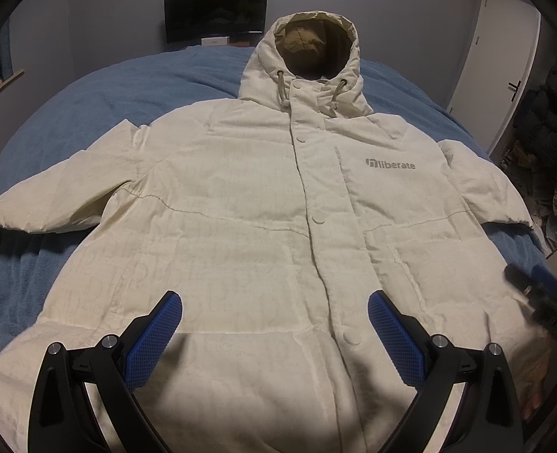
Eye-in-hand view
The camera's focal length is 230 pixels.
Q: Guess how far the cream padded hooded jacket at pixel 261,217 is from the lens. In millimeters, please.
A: 212 mm
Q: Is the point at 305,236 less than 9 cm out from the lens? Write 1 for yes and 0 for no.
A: 0
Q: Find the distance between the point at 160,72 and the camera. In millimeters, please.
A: 503 mm
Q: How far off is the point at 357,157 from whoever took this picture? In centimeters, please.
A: 27.7 cm
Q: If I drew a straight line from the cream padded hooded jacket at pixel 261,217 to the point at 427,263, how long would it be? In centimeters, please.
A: 18.4 cm
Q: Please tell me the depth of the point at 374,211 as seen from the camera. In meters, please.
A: 0.229 m
